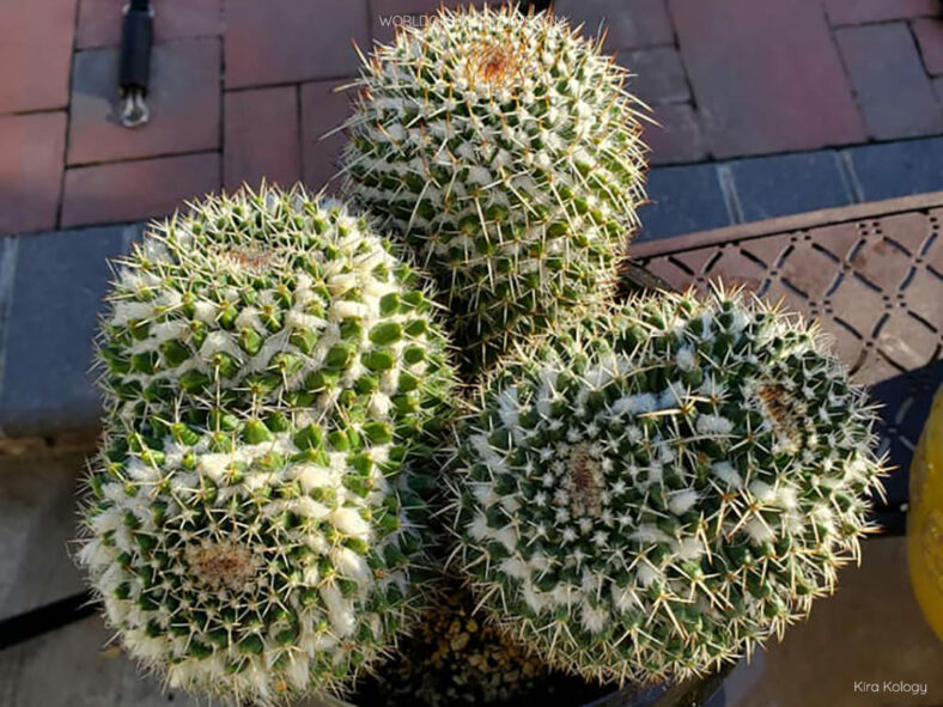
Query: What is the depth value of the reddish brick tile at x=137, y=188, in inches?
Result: Roughly 65.9 inches
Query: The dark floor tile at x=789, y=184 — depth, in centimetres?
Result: Roughly 167.5 centimetres
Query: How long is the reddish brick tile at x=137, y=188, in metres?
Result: Roughly 0.181 metres
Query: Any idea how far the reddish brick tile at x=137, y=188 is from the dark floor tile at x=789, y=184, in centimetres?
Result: Roughly 74.2 centimetres
